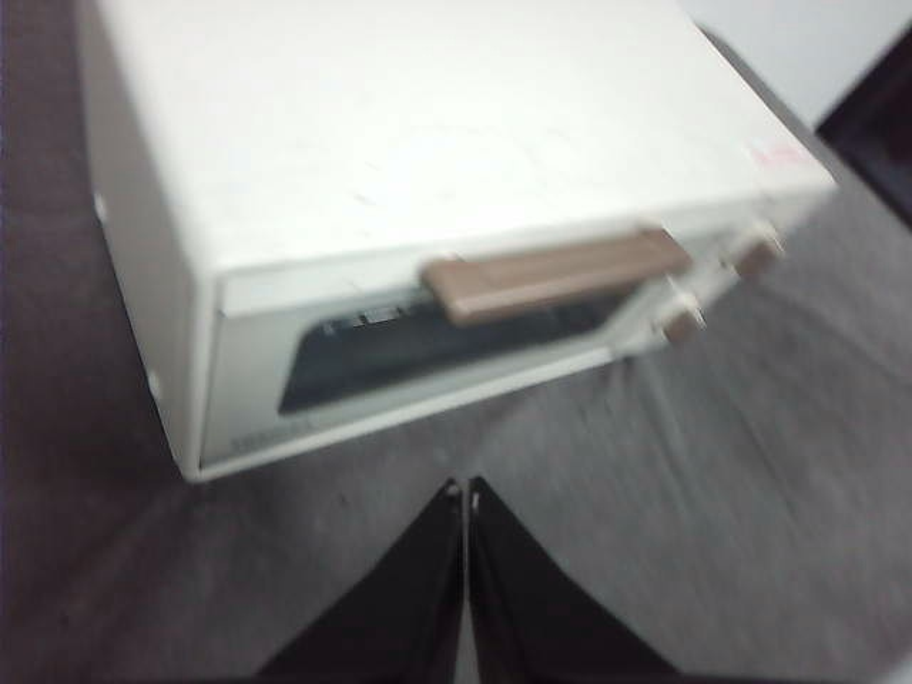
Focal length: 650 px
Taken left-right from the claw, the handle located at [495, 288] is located 1.1 cm right.
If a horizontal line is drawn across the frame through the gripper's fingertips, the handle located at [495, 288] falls above it.
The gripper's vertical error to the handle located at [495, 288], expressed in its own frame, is 0.4 cm up.
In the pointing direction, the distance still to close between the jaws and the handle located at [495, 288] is 12.5 cm.
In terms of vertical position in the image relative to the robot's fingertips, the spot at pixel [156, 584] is further down.
